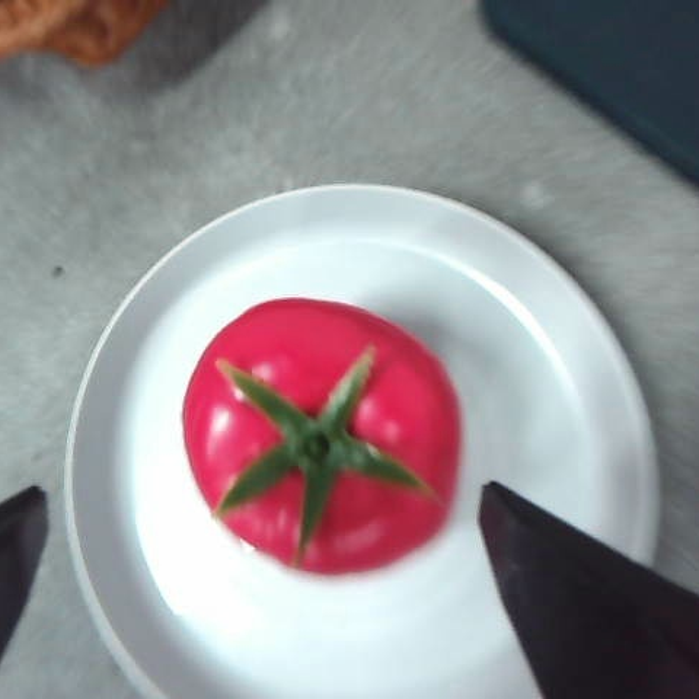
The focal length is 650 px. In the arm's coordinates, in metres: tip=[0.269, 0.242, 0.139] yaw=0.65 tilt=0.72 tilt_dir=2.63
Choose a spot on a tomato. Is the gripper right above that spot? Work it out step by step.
Tomato: pixel (322, 434)
Where the gripper would land: (321, 513)
Offset right in the picture: about 0.001 m
Offset up in the picture: about 0.019 m
Picture right, in the arm's axes = (cos(yaw), sin(yaw)) = (cos(0.65), sin(0.65)) = (0.796, 0.605)
Picture up, in the arm's axes = (-sin(yaw), cos(yaw)) = (-0.605, 0.796)
Move = offset right * picture right + offset up * picture up = 0.001 * (0.796, 0.605) + 0.019 * (-0.605, 0.796) = (-0.011, 0.016) m
Goal = tip + move = (0.269, 0.242) + (-0.011, 0.016) = (0.258, 0.258) m
Length of the move = sqrt((-0.011)^2 + 0.016^2) = 0.019 m
Lined up (within 0.02 m)? 0.019 < 0.02, so yes
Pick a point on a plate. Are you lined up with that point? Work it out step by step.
Plate: pixel (543, 350)
Where the gripper would land: (321, 513)
Offset right in the picture: about 0.059 m
Offset up in the picture: about 0.053 m
Picture right, in the arm's axes = (cos(yaw), sin(yaw)) = (cos(0.65), sin(0.65)) = (0.796, 0.605)
Picture up, in the arm's axes = (-sin(yaw), cos(yaw)) = (-0.605, 0.796)
Move = offset right * picture right + offset up * picture up = 0.059 * (0.796, 0.605) + 0.053 * (-0.605, 0.796) = (0.015, 0.078) m
Goal = tip + move = (0.269, 0.242) + (0.015, 0.078) = (0.284, 0.320) m
Length of the move = sqrt(0.015^2 + 0.078^2) = 0.079 m
Lined up (within 0.02 m)? 0.079 >= 0.02, so no
